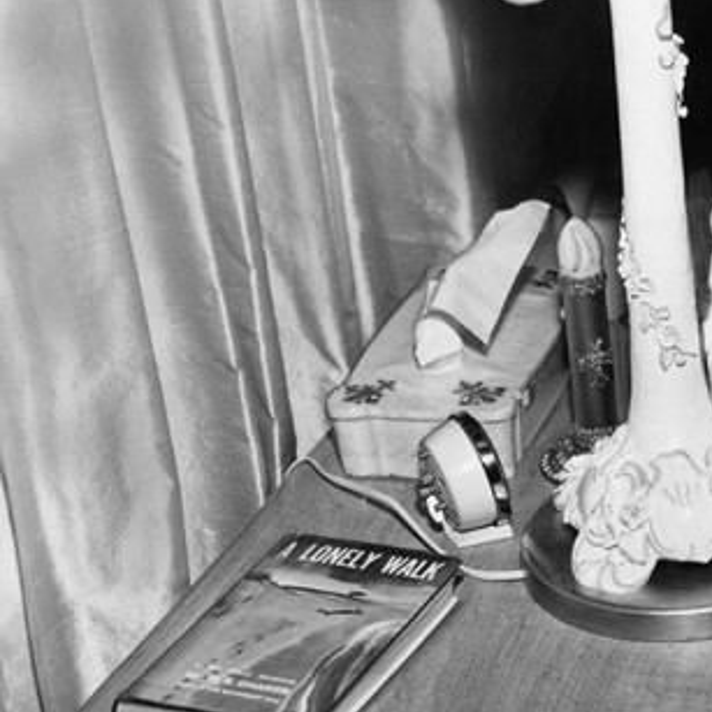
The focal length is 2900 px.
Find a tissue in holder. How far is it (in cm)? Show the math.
Pixel: (467, 386)
Endpoints: (335, 437), (562, 330)
Size in the image = sqrt((562 - 335)^2 + (437 - 330)^2) = 251 px
Physical size: about 19.0 cm
Depth = focal length * physical size / size in the image = 2900 * 19.0 / 251 = 219.5 cm
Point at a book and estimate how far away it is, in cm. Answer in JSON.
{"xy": [291, 650], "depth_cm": 194.0}
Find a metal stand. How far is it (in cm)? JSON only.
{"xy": [680, 583], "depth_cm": 195.0}
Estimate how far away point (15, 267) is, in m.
2.074
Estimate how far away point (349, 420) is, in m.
2.178
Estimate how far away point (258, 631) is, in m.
1.967
